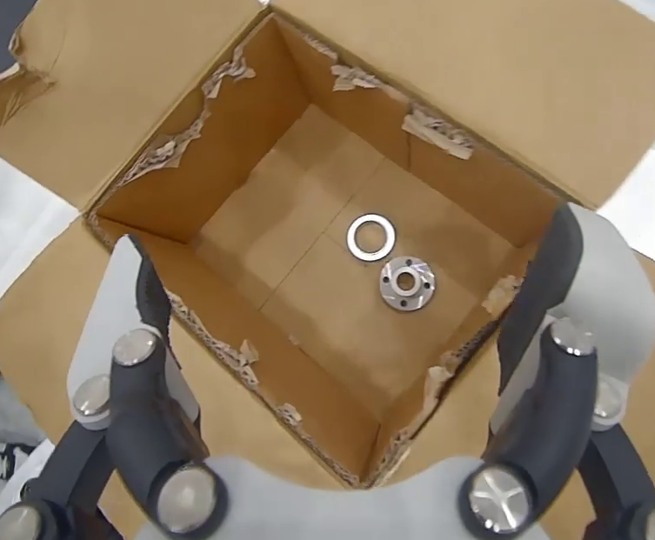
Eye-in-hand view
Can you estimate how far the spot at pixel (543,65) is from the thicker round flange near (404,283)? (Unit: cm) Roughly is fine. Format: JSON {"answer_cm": 24}
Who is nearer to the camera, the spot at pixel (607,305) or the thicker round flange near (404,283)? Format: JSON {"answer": "spot at pixel (607,305)"}
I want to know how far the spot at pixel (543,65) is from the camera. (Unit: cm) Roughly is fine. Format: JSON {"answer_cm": 26}
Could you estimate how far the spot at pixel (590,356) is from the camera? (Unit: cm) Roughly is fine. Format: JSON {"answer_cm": 8}
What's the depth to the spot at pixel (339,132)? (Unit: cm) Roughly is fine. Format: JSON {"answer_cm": 47}
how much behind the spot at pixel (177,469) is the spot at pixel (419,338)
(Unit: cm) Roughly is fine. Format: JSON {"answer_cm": 36}
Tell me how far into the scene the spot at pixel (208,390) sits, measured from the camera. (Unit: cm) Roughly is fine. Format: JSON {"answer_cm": 31}
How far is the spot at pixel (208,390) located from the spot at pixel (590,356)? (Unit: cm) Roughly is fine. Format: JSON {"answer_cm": 27}
